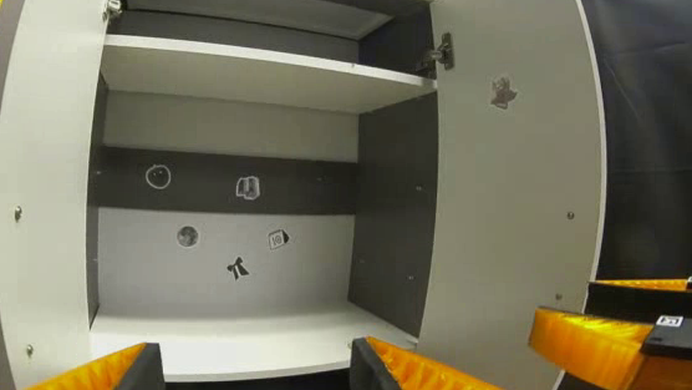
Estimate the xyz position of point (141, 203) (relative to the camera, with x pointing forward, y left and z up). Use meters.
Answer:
(0.465, 0.261, -0.017)

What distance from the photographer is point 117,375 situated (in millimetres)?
110

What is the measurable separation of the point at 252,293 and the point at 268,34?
405 mm

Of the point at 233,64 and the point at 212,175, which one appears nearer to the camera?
the point at 233,64

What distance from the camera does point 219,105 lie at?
493 mm

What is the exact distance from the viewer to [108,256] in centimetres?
46.0

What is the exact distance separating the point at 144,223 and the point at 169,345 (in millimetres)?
186

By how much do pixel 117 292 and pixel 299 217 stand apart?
285 mm

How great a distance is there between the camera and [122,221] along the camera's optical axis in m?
0.459

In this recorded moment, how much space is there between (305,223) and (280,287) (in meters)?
0.109

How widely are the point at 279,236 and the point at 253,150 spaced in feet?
0.453

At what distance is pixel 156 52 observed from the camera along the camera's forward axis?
26.9 cm

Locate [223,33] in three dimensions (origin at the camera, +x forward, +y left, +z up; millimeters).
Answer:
(460, 152, 239)

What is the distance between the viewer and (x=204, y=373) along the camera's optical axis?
0.387 m

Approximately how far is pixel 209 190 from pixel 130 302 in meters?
0.220

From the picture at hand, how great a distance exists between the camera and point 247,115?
509 mm

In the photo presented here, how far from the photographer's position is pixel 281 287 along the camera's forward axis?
547 mm

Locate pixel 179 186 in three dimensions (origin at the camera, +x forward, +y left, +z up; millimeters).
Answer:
(481, 213, 10)

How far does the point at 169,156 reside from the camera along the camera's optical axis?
47.3 centimetres
